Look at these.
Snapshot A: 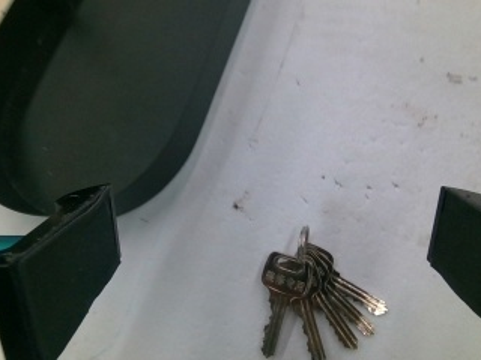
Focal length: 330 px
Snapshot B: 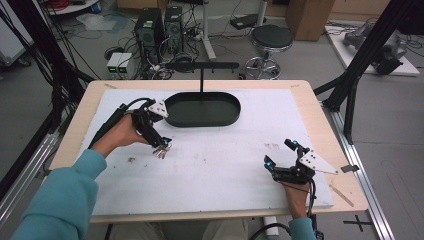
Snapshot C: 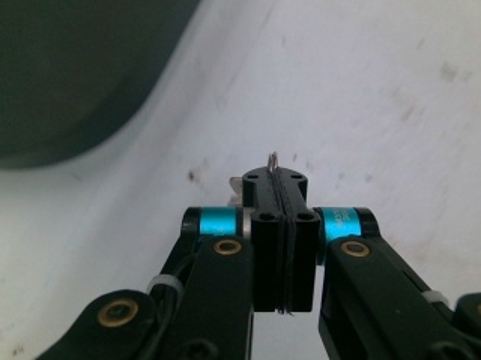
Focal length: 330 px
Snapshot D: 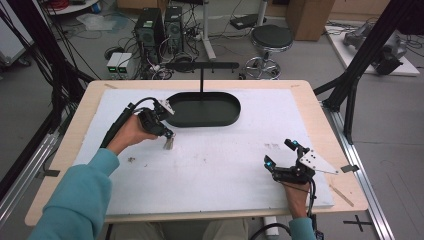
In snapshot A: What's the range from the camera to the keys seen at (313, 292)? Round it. 17 cm
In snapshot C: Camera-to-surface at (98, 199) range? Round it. 16 cm
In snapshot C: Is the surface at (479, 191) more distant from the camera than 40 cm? no
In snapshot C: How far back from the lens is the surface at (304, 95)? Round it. 17 cm
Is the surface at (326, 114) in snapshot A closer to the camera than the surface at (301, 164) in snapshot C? no
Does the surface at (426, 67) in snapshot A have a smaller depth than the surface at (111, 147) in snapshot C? no
